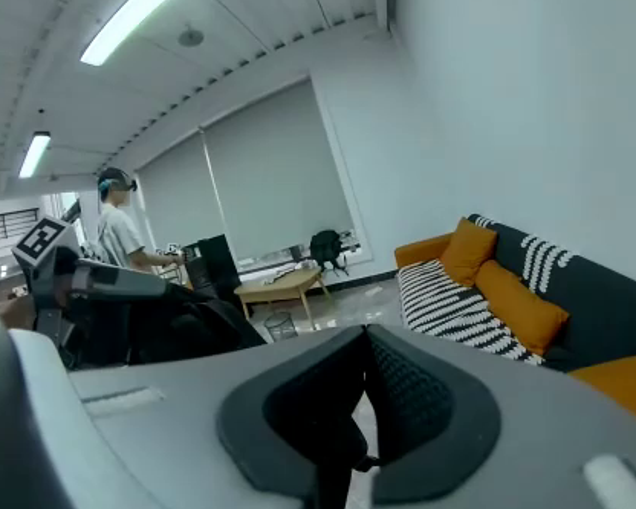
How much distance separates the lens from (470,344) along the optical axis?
760 mm

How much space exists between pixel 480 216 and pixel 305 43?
2.565m

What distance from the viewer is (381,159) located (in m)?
2.150

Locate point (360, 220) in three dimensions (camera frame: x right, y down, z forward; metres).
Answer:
(0.445, -0.357, 2.433)

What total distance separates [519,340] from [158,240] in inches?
183.17

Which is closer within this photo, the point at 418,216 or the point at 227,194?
the point at 418,216

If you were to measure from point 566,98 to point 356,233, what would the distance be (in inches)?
86.06

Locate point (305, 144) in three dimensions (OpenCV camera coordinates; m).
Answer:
(-0.183, -1.255, 2.501)

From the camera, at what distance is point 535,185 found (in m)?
0.628

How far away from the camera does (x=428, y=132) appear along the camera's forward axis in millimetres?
1886

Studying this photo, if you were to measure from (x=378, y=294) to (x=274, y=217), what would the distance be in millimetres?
1568

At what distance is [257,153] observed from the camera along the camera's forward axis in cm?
272.2

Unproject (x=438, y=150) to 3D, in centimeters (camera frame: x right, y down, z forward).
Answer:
(110.7, -96.4, 182.4)

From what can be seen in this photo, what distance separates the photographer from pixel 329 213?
8.820 ft

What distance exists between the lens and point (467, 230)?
1.310 meters

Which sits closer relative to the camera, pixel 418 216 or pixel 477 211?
pixel 477 211

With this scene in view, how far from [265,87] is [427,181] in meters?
2.135

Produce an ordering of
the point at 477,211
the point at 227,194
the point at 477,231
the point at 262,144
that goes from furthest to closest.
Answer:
the point at 227,194
the point at 262,144
the point at 477,211
the point at 477,231

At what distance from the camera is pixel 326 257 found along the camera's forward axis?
267.4 cm

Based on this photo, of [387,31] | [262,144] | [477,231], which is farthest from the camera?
[262,144]

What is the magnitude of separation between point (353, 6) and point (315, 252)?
2.722 metres

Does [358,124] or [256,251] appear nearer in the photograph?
[358,124]

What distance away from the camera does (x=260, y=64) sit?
2.199 meters
